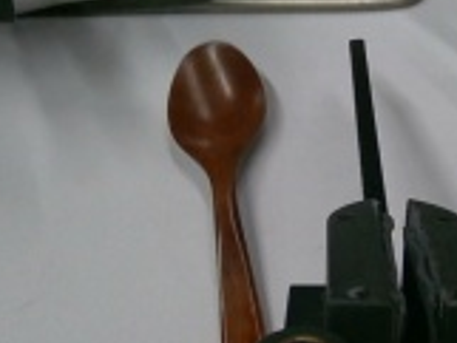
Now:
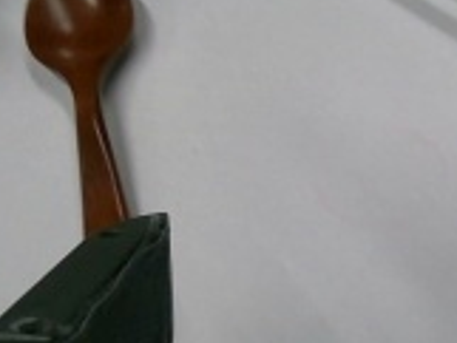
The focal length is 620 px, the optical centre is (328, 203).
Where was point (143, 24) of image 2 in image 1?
[273, 111]
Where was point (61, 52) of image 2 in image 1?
[200, 140]
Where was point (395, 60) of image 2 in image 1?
out of view
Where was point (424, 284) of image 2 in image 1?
out of view
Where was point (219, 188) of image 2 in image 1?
hidden
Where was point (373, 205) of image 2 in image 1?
out of view
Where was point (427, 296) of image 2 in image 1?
out of view
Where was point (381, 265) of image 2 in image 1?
out of view
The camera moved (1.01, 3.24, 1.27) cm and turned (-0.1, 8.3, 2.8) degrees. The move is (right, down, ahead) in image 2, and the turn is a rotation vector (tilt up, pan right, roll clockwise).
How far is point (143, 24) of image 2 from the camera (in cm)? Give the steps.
Same point in image 1: (273, 111)
Lens distortion: small
Without the rotation = (273, 111) rotated by (0.1, -8.3, -2.8) degrees = (176, 113)
Parallax in y = 113 − 24 = 89 px
Pixels from centre = 113 − 203 = -90 px
Depth = (focal length × move down − pixels from centre × move ahead) / parallax = (620 × 3.24 − (-90) × 1.27) / 89 = (2008.8 − (-114.3)) / 89 = 2123.1 / 89 = 23.9 cm
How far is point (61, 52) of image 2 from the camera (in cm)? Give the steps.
Same point in image 1: (200, 140)
Lens distortion: small
Without the rotation = (200, 140) rotated by (0.1, -8.3, -2.8) degrees = (100, 145)
Parallax in y = 145 − 52 = 93 px
Pixels from centre = 145 − 203 = -58 px
Depth = (focal length × move down − pixels from centre × move ahead) / parallax = (620 × 3.24 − (-58) × 1.27) / 93 = (2008.8 − (-73.66)) / 93 = 2082.46 / 93 = 22.4 cm
